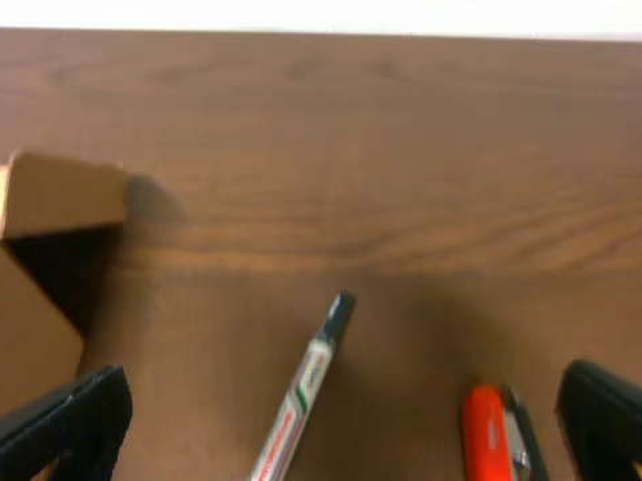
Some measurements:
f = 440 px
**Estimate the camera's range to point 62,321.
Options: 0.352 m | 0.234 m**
0.234 m

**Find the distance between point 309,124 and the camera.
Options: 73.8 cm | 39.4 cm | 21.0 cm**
39.4 cm

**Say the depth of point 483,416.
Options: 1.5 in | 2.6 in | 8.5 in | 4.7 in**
8.5 in

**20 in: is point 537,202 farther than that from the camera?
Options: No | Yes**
No

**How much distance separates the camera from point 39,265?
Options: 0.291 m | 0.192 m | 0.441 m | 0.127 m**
0.291 m

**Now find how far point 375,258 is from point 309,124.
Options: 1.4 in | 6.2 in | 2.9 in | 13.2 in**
6.2 in

